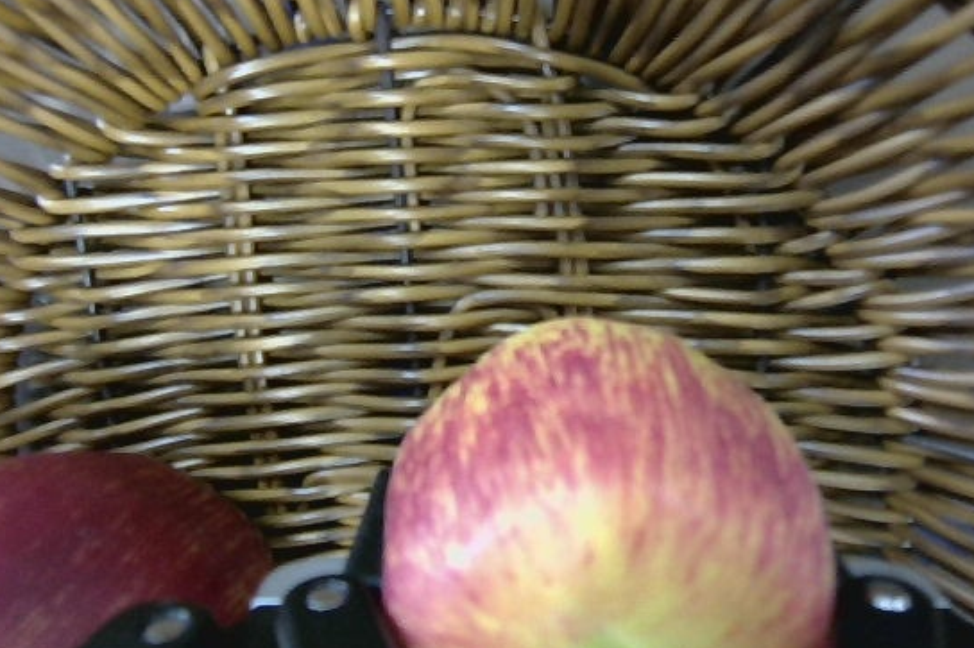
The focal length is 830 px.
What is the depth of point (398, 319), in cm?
18.6
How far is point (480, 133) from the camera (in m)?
0.184
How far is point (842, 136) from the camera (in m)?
0.173
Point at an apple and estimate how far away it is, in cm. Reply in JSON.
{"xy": [602, 507], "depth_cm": 9.7}
